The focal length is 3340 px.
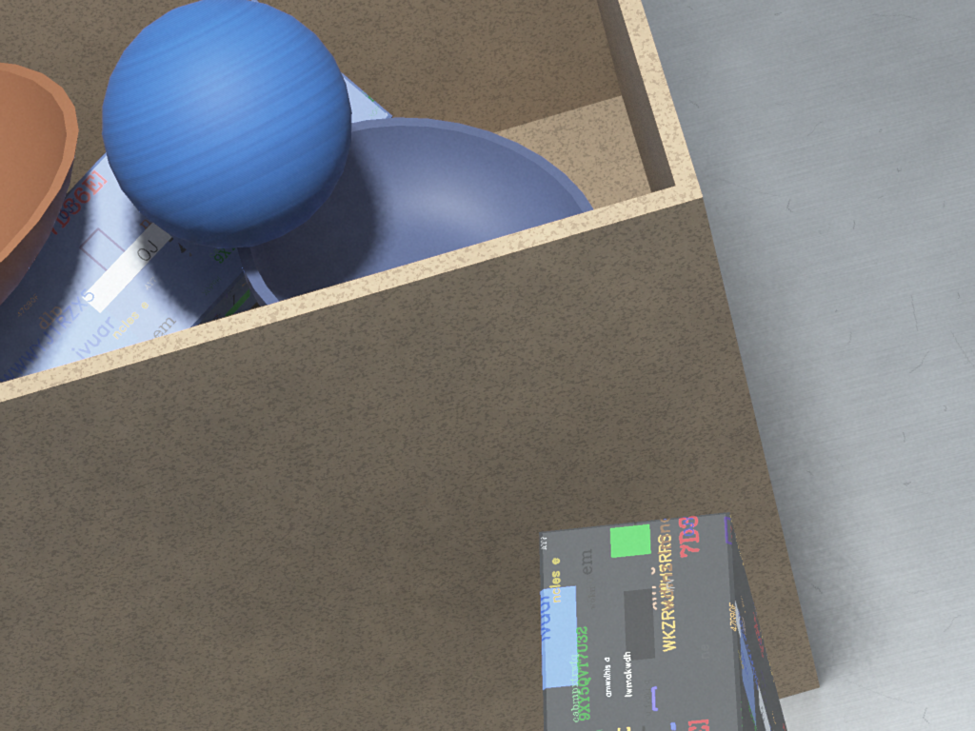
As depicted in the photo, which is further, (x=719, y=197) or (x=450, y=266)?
(x=719, y=197)

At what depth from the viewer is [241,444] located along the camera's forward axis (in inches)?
27.49

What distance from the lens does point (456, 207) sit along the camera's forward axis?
814 millimetres

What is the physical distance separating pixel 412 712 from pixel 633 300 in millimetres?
165

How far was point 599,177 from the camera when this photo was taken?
3.073 feet

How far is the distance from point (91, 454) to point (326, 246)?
0.130 meters

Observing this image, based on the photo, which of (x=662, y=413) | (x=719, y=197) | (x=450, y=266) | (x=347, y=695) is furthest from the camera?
(x=719, y=197)

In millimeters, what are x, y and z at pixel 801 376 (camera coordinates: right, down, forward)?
(84, 3, 893)

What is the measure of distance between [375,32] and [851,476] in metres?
0.176

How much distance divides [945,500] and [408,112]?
189 millimetres

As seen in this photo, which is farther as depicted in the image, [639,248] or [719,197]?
[719,197]

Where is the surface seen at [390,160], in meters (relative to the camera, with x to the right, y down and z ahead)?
(-0.023, -0.050, 0.812)

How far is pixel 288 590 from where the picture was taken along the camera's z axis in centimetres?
75.0

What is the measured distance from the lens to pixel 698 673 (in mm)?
635

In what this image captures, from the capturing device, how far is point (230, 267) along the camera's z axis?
0.803 m

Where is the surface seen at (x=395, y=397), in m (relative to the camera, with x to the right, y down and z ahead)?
(-0.019, 0.007, 0.696)

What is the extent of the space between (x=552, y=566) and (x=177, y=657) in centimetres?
14.2

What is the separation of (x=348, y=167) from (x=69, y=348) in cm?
8.0

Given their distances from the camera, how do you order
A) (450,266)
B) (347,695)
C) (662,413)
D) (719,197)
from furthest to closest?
(719,197)
(347,695)
(662,413)
(450,266)

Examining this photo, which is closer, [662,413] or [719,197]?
[662,413]

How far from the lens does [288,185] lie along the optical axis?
0.742 meters

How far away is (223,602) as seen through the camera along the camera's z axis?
2.457ft

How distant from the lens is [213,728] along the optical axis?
79.5cm
